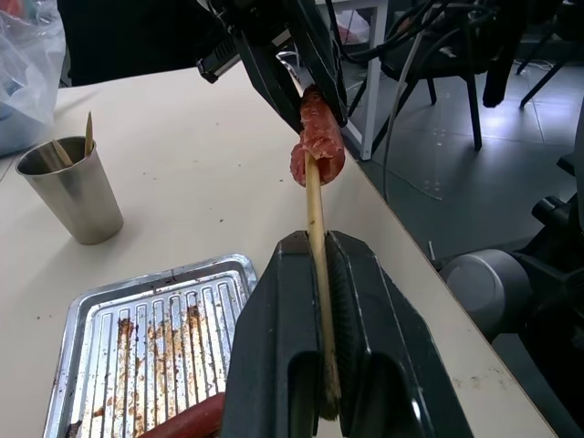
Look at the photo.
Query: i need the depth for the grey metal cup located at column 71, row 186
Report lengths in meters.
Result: 0.300 m from the camera.
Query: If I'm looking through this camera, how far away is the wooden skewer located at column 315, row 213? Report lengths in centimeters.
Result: Around 10.3 cm.
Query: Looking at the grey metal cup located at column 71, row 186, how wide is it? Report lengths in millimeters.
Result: I'd say 56 mm.
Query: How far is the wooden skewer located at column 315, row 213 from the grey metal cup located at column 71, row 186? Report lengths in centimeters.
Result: Just about 27.1 cm.
